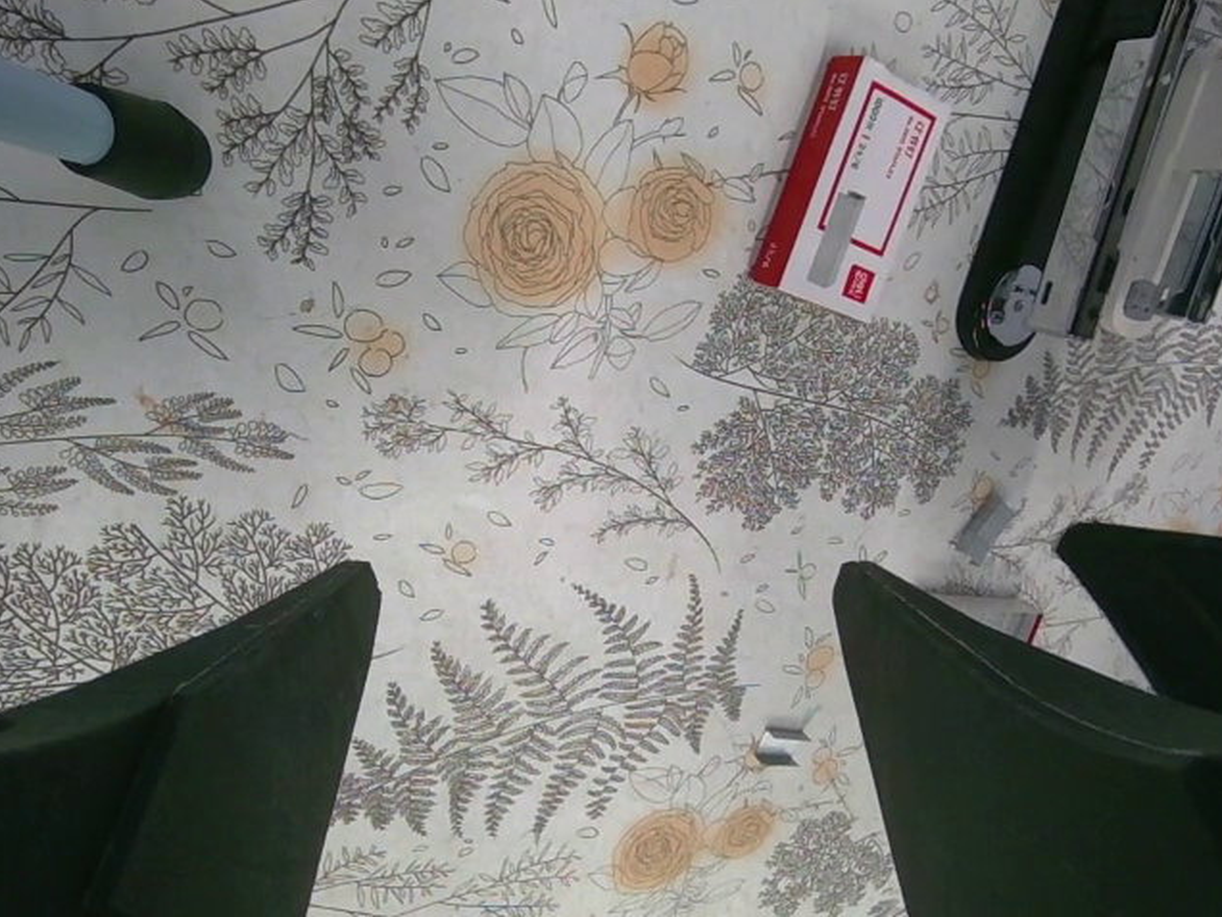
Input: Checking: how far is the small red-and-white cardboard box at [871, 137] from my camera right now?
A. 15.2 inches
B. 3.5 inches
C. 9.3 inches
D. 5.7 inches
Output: C
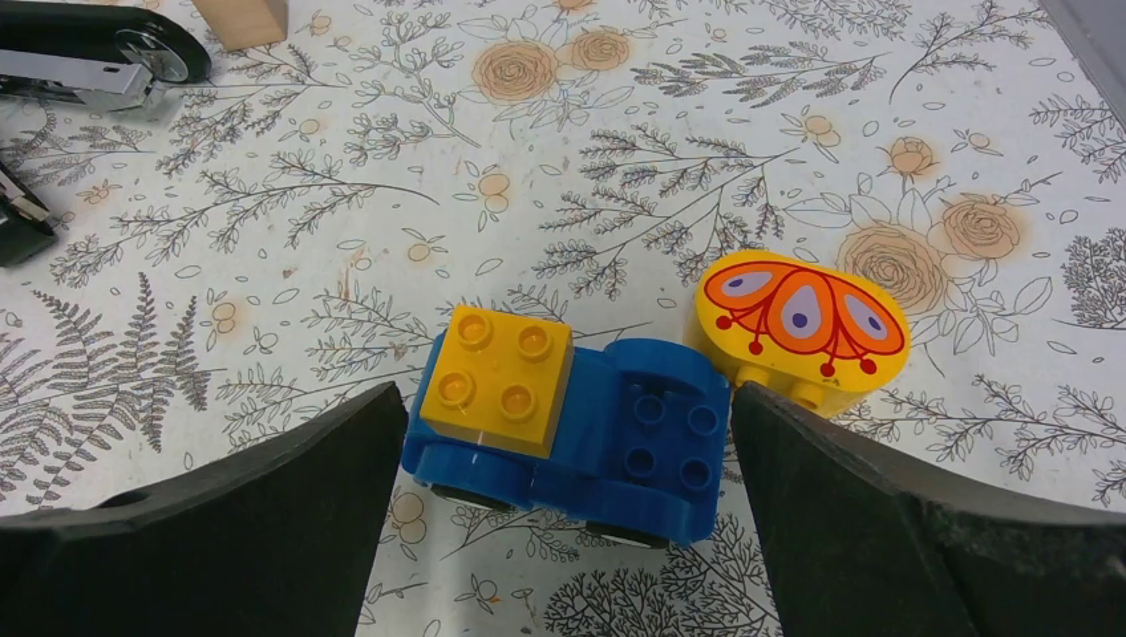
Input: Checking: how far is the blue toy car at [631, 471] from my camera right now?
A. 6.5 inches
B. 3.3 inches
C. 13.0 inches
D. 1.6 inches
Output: A
